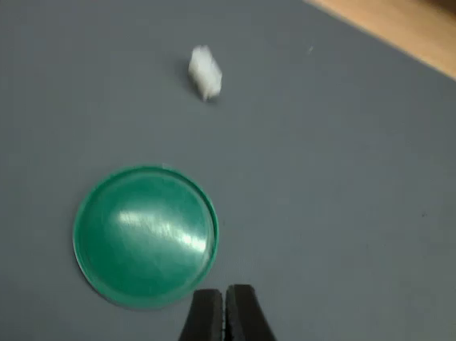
Q1. If the camera can't move and both are equally far away, which of the green lid or the white terminal would need a more telephoto setting to fill the picture?
A: the green lid
B: the white terminal
A1. B

Q2. In a y-up frame laid over the photo, is the y component of the offset vector from the green lid toward the white terminal positive or negative?
A: negative
B: positive
A2. B

Q3. Should the robot plan a wider path for the white terminal than for the green lid?
A: no
B: yes
A3. A

Q4. For a loop over y counting up from 0 in top-left-origin pixel coordinates, which is reached first, the white terminal or the green lid?
A: the white terminal
B: the green lid
A4. A

